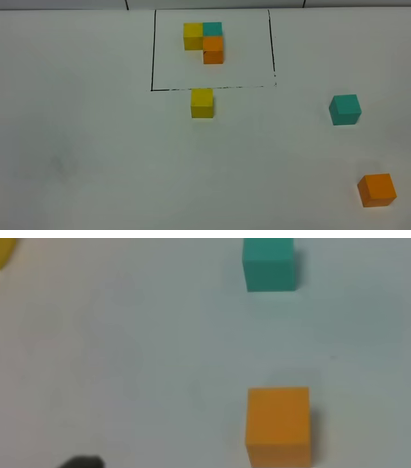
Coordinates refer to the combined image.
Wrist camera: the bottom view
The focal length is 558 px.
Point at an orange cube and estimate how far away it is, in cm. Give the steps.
Pixel: (279, 426)
Opposite edges: (278, 387), (278, 467)
Size in pixels = 467 - 387 = 80 px
Physical size ≈ 5.2 cm
Depth = focal length × physical size / size in pixels = 558 × 5.2 / 80 = 36.3 cm
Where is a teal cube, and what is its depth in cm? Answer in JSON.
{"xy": [269, 257], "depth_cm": 44.1}
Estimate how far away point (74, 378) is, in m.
0.427
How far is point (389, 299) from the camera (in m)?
0.460
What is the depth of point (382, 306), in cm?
45.6
